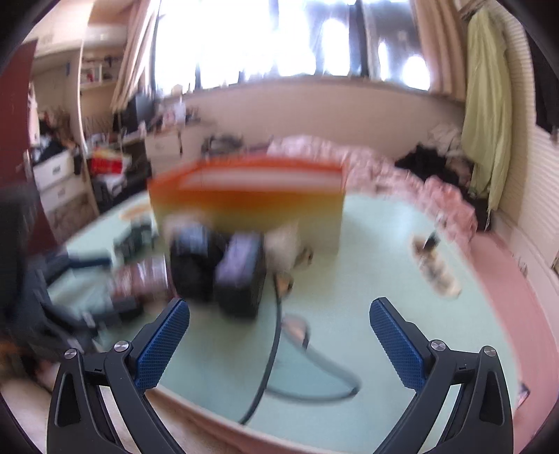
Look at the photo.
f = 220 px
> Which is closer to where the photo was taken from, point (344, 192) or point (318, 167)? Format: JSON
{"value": "point (344, 192)"}
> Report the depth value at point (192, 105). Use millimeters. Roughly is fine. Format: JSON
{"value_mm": 1450}
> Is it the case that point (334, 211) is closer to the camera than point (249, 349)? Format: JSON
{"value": false}
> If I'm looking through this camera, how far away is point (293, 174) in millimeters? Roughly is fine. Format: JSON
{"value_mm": 301}
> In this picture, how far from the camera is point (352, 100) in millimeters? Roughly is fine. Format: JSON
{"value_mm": 1104}
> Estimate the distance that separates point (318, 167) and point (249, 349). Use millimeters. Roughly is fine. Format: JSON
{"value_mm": 247}
